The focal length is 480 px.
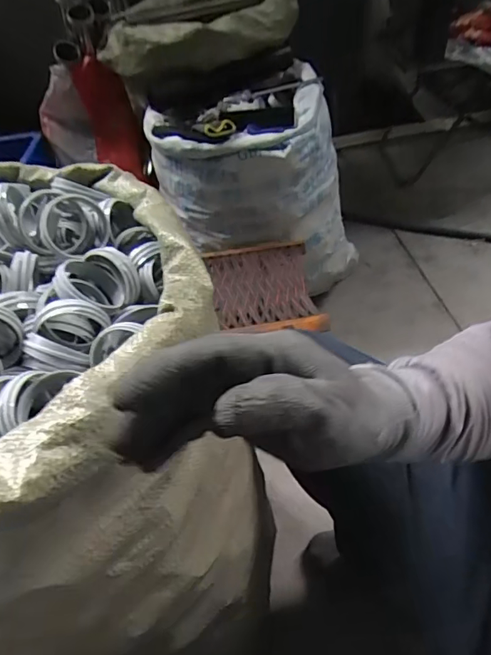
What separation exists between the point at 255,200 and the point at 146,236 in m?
0.560

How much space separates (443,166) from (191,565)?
1.473 metres

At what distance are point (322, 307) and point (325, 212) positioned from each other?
248 millimetres

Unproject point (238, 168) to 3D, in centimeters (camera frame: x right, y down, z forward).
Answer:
(-1.3, -30.8, 93.4)

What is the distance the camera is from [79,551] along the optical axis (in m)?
0.328

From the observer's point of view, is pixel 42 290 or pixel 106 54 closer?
pixel 42 290

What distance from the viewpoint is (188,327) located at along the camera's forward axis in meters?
0.353

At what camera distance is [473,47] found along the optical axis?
1.243 metres

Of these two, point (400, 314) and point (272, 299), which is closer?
point (272, 299)

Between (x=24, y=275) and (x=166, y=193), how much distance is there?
0.669 meters

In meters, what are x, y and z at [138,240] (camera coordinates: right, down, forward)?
(-0.105, -0.086, 0.472)

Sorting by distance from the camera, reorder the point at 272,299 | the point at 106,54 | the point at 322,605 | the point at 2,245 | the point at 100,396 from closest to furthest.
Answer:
the point at 100,396 → the point at 2,245 → the point at 322,605 → the point at 272,299 → the point at 106,54

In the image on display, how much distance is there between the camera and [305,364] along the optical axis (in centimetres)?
25.2

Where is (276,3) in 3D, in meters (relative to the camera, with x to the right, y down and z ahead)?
(0.070, -0.732, 1.087)

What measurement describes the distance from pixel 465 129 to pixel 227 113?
102.0cm

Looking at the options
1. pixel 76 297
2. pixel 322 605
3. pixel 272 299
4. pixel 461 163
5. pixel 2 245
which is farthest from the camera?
pixel 461 163

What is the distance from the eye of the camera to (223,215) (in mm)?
998

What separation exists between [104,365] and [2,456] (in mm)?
81

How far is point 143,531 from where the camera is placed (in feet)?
1.190

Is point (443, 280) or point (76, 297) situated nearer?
point (76, 297)

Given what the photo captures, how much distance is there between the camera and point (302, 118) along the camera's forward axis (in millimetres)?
937

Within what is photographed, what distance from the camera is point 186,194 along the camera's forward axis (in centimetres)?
99.1

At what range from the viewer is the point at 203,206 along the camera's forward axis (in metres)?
1.002
